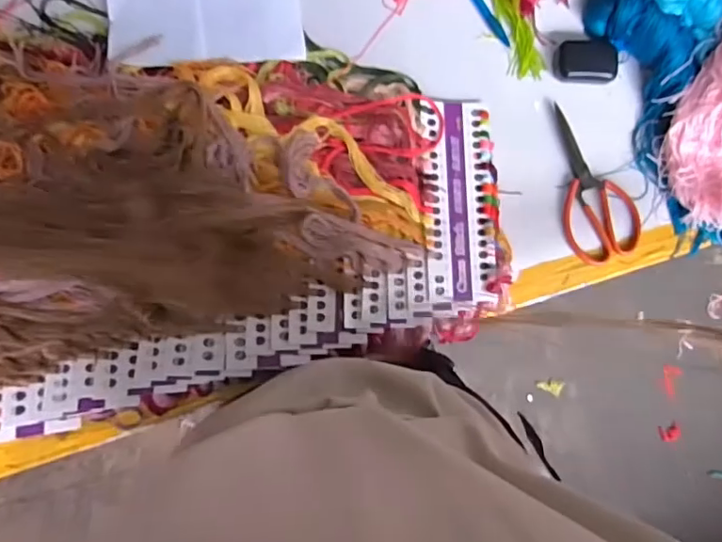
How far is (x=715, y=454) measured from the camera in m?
1.370

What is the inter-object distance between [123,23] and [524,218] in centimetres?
52.2

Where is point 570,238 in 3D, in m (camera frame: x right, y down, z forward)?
(0.265, -0.042, 0.655)

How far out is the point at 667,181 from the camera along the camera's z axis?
0.641 meters

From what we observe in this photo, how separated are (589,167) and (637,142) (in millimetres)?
78

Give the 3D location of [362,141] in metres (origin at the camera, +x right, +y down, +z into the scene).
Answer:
(0.005, -0.150, 0.617)

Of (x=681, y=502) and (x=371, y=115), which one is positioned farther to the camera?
(x=681, y=502)

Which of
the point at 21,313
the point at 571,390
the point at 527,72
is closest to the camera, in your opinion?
the point at 21,313

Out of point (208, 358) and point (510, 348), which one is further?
point (510, 348)

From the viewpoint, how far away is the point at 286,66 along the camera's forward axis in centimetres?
63.7

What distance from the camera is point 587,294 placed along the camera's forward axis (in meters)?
1.272

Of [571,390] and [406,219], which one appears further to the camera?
[571,390]

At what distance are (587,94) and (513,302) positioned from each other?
0.284 meters

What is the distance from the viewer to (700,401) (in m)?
1.360

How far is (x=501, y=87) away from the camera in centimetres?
66.0

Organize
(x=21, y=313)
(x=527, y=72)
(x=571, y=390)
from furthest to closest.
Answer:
1. (x=571, y=390)
2. (x=527, y=72)
3. (x=21, y=313)

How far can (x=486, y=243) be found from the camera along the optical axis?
64.0 centimetres

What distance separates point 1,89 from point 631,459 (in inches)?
59.16

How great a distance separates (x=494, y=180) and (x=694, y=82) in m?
0.273

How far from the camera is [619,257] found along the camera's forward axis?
66.0cm

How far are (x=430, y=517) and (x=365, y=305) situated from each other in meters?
0.389

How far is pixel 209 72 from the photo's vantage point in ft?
1.995

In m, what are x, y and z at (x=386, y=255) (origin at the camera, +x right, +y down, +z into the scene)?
(0.032, -0.020, 0.621)
